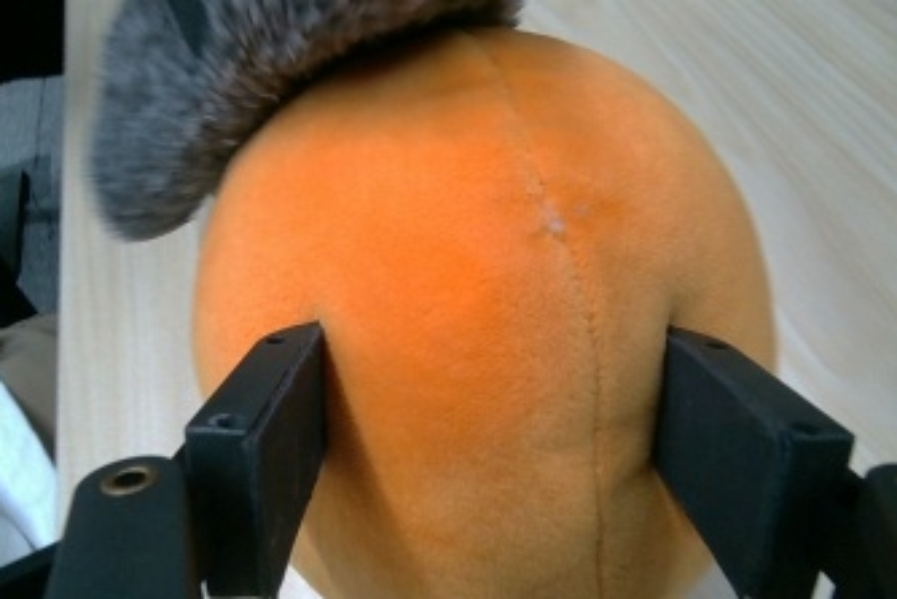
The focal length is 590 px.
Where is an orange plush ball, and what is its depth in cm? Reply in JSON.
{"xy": [479, 205], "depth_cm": 8.4}
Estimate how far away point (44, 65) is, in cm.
119.7
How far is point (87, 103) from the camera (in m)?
0.28
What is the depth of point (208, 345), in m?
0.11
